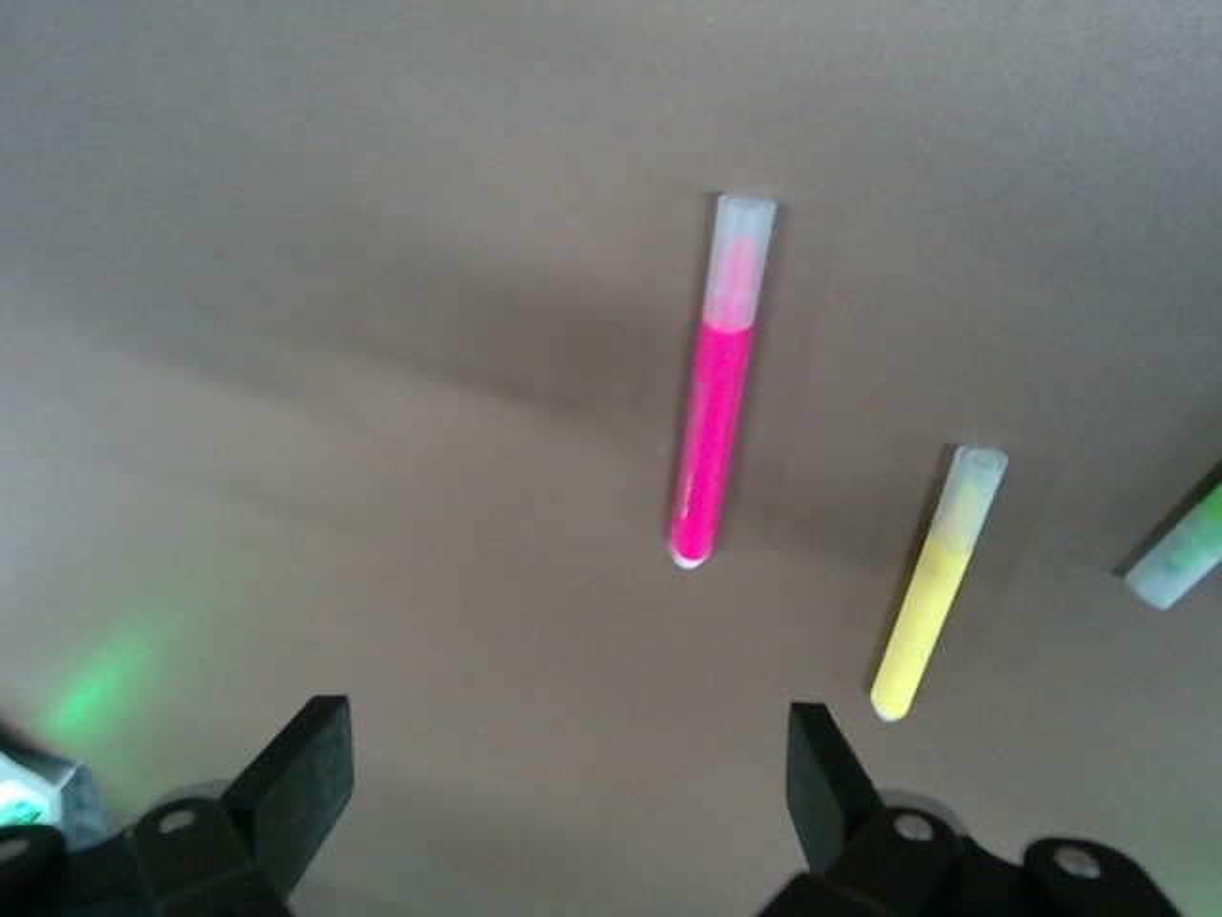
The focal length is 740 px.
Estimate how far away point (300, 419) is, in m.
0.276
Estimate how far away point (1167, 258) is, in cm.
19.4
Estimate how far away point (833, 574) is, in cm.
27.8
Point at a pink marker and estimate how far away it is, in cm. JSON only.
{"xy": [745, 218], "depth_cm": 20.0}
